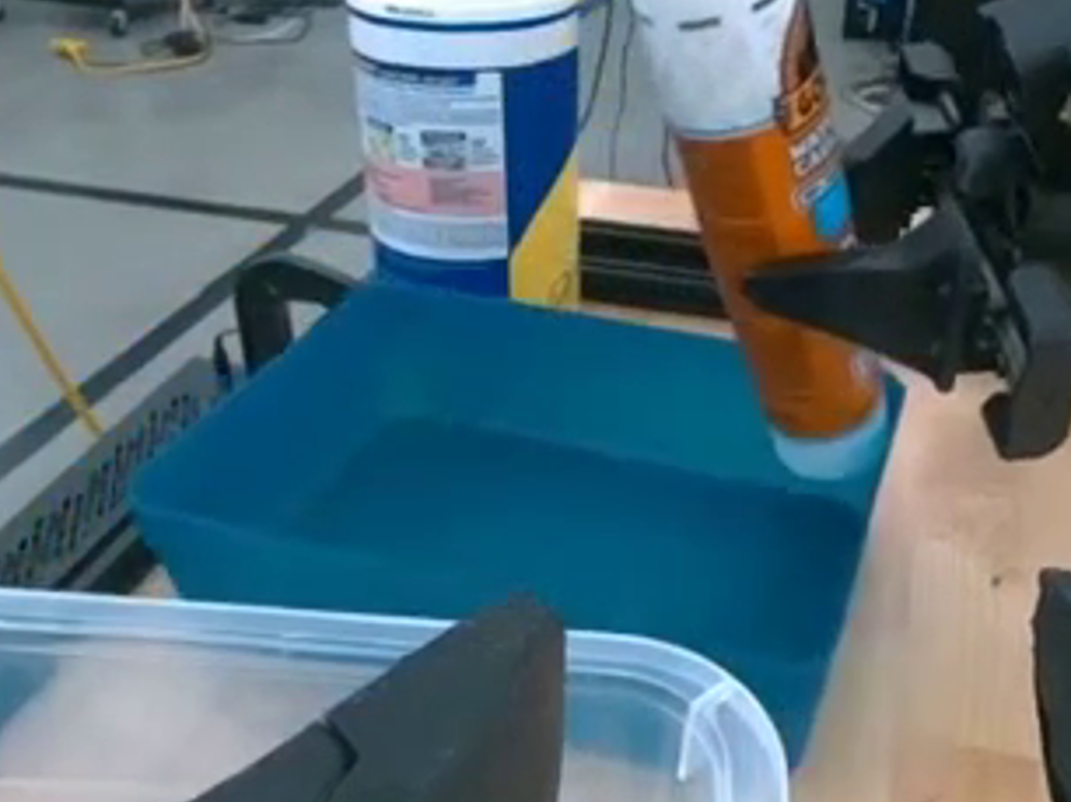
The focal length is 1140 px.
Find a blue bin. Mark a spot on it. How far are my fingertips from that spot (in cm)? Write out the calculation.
Where the fingertips would meet: pixel (790, 605), depth: about 11.0 cm
Blue bin: pixel (484, 450), depth: about 52.1 cm
Forward = object depth - fingertip depth = 52.1 - 11.0 = 41.1 cm
Right of the fingertips: about -10.2 cm
Down from the fingertips: about 0.1 cm
Total distance = sqrt(forward^2 + right^2 + down^2) = sqrt(41.1^2 + (-10.2)^2 + 0.1^2) = 42.3 cm
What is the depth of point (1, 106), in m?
3.331
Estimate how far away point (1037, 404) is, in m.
0.341
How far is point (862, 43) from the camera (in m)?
3.714
